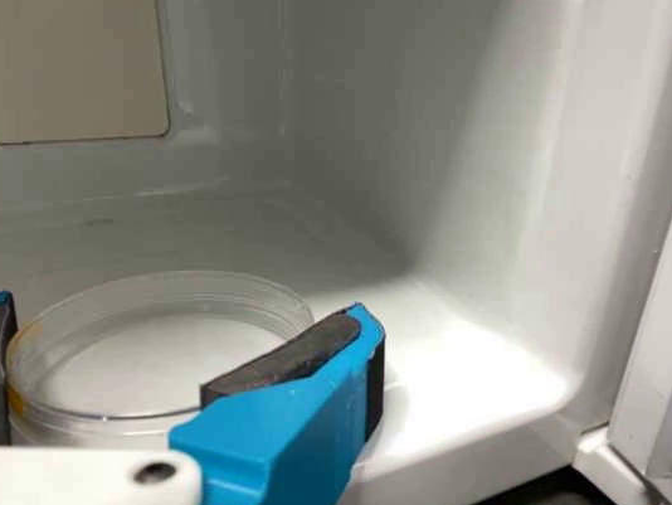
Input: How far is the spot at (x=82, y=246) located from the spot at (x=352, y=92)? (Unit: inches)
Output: roughly 6.5 inches
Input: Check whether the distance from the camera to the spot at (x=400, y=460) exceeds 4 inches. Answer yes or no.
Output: yes
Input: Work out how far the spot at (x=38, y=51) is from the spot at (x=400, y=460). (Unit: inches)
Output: roughly 11.9 inches
